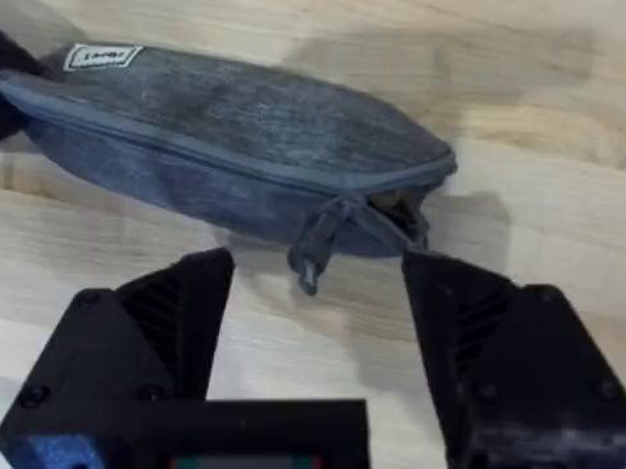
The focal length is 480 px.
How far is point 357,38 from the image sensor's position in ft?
0.882

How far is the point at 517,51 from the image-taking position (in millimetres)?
266

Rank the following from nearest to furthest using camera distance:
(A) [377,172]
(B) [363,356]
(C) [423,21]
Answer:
(A) [377,172] < (C) [423,21] < (B) [363,356]

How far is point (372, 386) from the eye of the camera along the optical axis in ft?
1.060

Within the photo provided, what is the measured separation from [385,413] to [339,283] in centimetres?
9.9

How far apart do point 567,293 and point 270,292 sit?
0.614 ft

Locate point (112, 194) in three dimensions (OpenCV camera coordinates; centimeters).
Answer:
(-12.6, -2.5, 30.1)

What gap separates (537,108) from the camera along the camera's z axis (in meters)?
0.272

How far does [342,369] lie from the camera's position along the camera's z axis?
1.055 feet

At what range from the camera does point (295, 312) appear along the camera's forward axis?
31.3 cm

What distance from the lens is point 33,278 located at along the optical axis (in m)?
0.319

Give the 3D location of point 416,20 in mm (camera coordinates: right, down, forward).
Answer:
(58, -120, 265)

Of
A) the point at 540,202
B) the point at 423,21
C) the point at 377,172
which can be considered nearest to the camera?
the point at 377,172

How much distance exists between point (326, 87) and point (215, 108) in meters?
0.057

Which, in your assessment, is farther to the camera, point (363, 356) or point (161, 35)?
point (363, 356)

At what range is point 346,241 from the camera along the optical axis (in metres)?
0.240

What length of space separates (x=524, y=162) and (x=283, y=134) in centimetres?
15.3

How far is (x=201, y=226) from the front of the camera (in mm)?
302

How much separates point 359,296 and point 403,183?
110mm

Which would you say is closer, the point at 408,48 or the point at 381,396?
the point at 408,48

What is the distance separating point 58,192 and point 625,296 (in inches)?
14.25

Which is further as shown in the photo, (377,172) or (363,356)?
(363,356)

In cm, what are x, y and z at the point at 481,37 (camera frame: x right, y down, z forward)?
(9.4, -11.1, 26.5)
